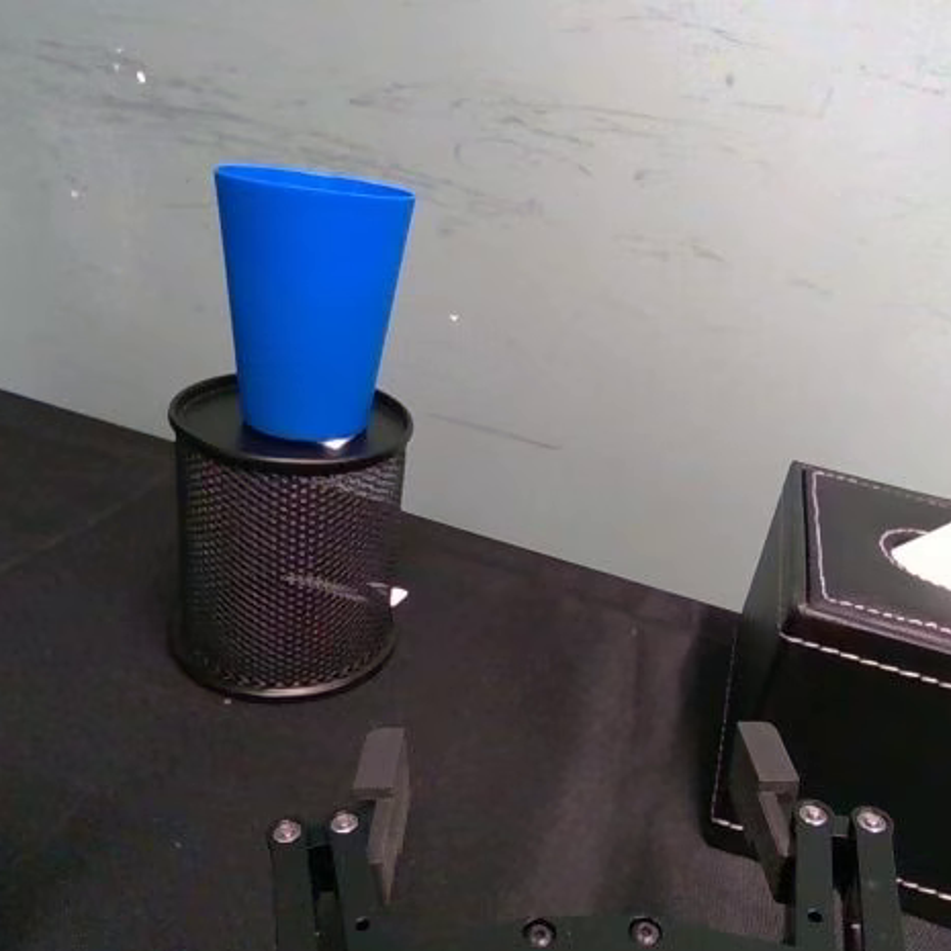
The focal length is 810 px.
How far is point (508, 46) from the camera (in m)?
0.59
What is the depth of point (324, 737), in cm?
28.2
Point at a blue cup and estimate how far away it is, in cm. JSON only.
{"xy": [311, 240], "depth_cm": 23.6}
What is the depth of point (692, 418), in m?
0.64
